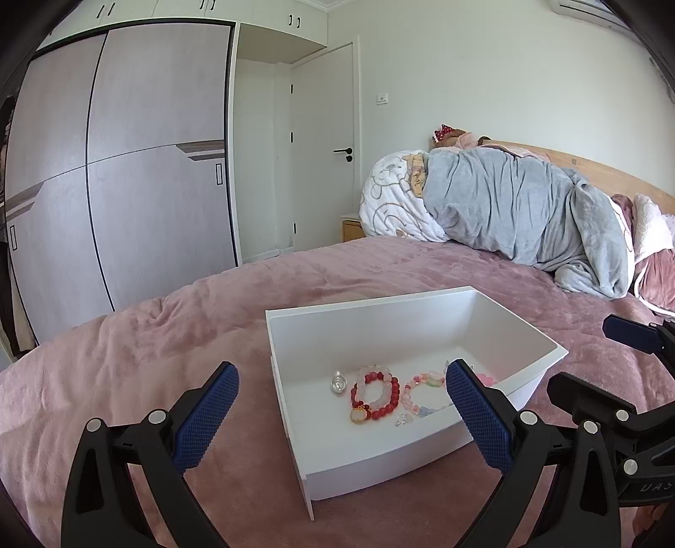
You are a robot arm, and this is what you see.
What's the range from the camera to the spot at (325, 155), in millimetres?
2003

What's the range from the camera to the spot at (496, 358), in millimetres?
302

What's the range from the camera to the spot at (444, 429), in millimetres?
138

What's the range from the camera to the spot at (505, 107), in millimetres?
961

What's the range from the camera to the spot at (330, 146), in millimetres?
1934

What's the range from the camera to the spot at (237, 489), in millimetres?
161

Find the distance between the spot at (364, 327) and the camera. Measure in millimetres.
298

